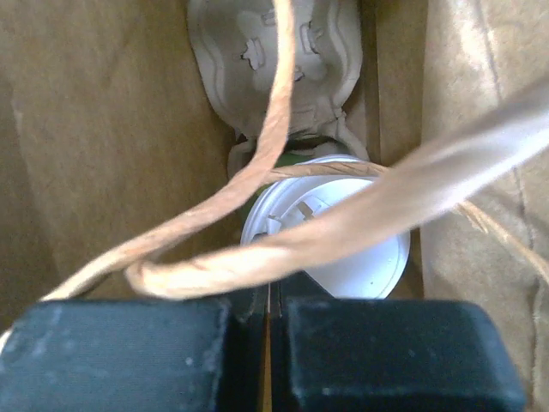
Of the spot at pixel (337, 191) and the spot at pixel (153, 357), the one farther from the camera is the spot at pixel (337, 191).
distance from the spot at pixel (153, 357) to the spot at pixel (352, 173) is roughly 0.135 m
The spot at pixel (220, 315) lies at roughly 0.036 m from the camera.
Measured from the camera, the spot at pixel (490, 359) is 0.030 m away.
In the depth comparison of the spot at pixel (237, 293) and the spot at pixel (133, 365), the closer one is the spot at pixel (133, 365).
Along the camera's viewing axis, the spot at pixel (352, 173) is 0.154 m out.
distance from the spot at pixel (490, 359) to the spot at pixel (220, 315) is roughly 0.026 m
